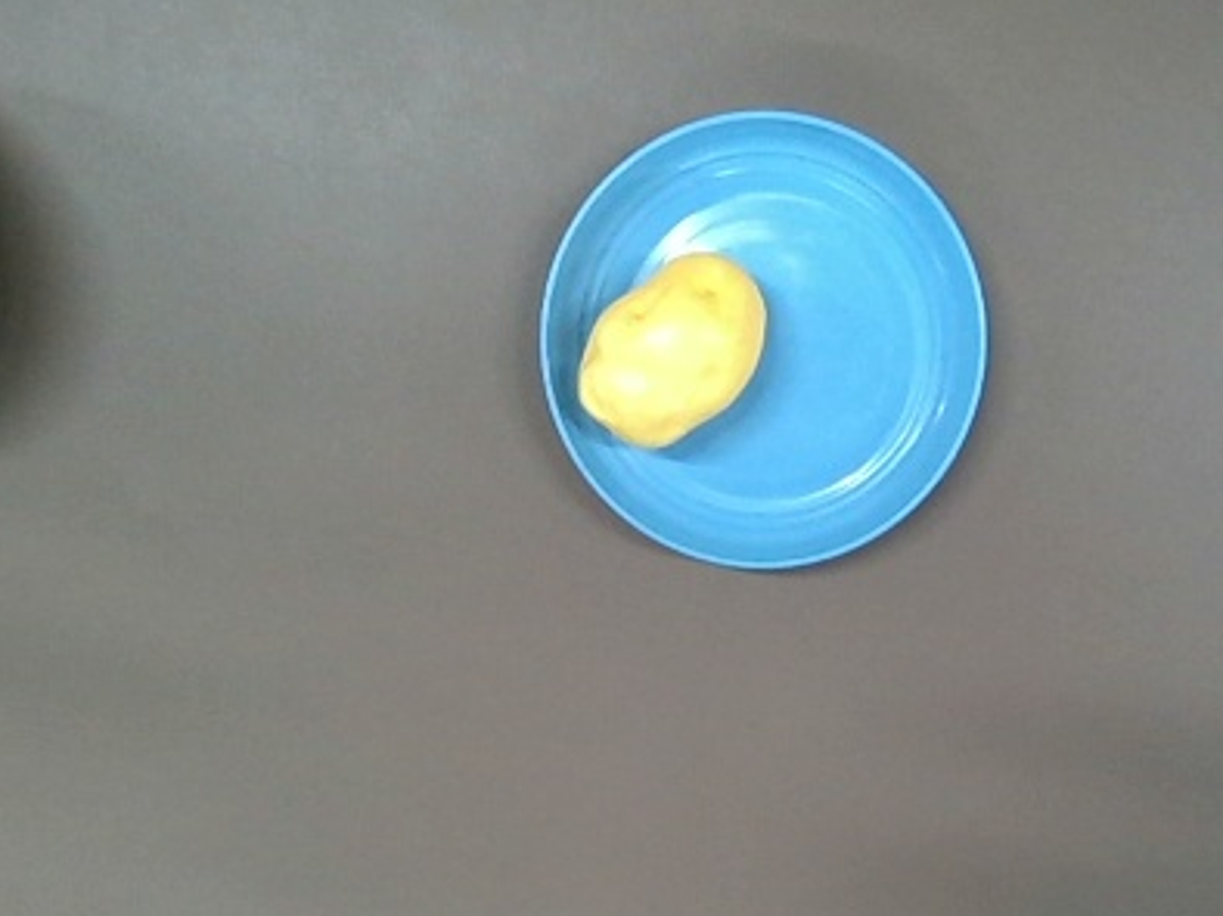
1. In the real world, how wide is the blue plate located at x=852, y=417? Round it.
0.20 metres
